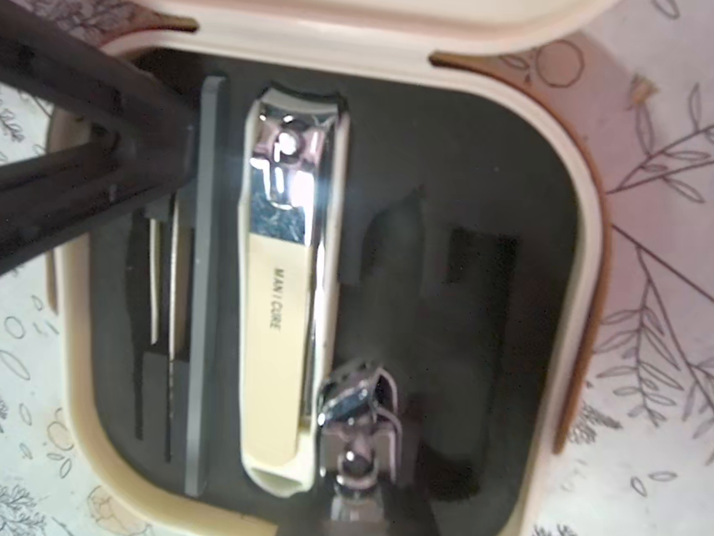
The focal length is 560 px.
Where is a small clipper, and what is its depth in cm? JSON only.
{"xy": [293, 179], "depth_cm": 10.5}
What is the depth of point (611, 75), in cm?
10.2
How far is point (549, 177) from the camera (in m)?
0.101
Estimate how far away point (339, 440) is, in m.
0.092
